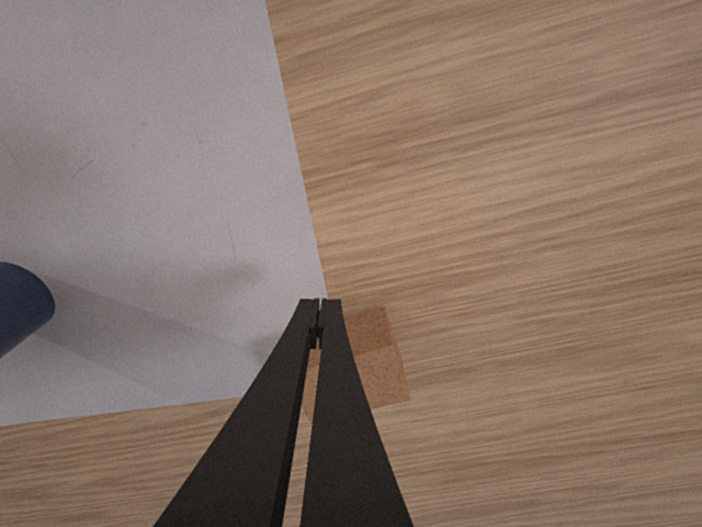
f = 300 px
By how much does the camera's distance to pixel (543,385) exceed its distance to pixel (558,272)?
approx. 3.6 cm
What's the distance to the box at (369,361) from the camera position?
approx. 16.0 cm
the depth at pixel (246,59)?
approx. 14.0 cm
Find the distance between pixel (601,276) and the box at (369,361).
approx. 15.1 cm
